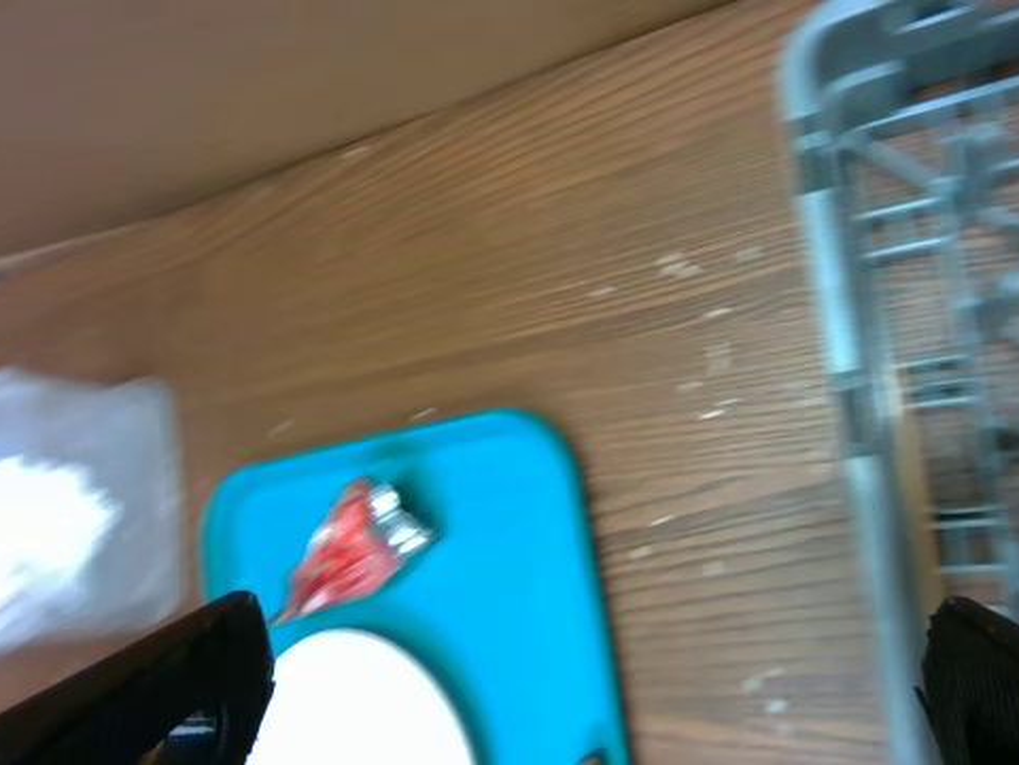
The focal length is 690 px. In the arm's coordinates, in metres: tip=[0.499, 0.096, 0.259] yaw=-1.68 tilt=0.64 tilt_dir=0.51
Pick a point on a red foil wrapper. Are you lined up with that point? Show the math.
Red foil wrapper: at (372, 534)
Going straight down, the gripper lands at: (812, 493)
Gap right in the picture ≈ -0.238 m
Gap up in the picture ≈ -0.029 m
Picture right, in the arm's axes = (cos(yaw), sin(yaw)) = (cos(-1.68), sin(-1.68)) = (-0.109, -0.994)
Picture up, in the arm's axes = (-sin(yaw), cos(yaw)) = (0.994, -0.109)
Move = gap right · picture right + gap up · picture up = -0.238 · (-0.109, -0.994) + (-0.029) · (0.994, -0.109) = (-0.003, 0.240) m
New position = tip + move = (0.499, 0.096) + (-0.003, 0.240) = (0.496, 0.336) m
Distance to move = √((-0.003)² + 0.240²) = 0.240 m
Lined up (within 0.02 m)? 0.240 ≥ 0.02, so no
